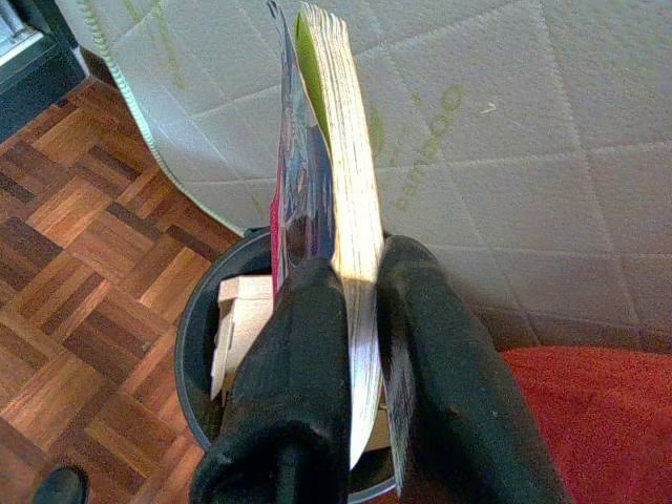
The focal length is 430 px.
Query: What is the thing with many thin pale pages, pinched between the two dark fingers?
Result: A book or thick magazine
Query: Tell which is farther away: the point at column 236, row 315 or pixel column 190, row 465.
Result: pixel column 190, row 465
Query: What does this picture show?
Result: It shows a gripper holding something with many pages over a round dark container, beside a pale quilted surface.
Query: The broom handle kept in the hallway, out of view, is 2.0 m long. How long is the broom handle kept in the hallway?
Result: 2.0 m
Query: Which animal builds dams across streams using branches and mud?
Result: The beaver builds dams from branches and mud.
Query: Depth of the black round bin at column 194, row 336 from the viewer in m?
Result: 0.431
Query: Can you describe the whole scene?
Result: Two dark gripper fingers hold a paperback book or thick magazine above a round dark container with other items in it. A pale quilted surface with faint green lettering is behind it, and there is red fabric on the right. The floor on the left is brown wood laid in a parquet pattern.
